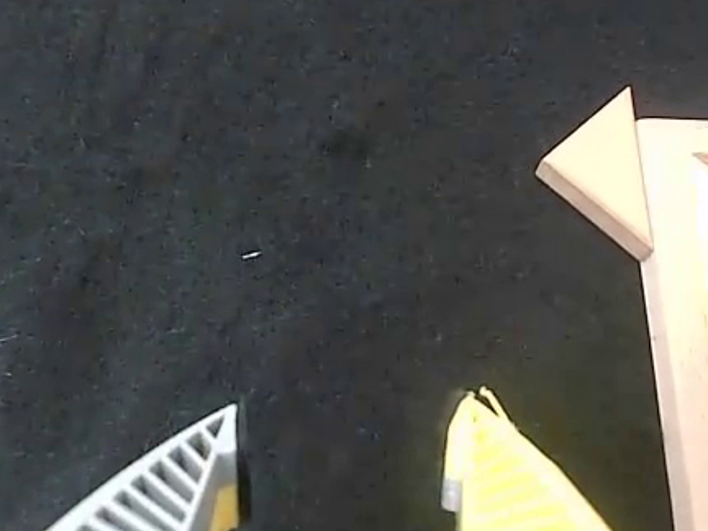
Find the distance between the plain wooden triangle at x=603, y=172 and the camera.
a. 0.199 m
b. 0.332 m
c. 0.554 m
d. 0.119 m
a.

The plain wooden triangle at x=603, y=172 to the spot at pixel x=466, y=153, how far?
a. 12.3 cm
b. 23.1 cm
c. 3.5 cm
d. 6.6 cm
c.

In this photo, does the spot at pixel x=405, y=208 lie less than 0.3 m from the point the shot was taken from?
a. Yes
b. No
a.

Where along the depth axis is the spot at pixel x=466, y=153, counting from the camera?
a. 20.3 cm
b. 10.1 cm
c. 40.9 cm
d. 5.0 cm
a.

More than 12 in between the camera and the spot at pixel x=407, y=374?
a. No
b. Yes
a.

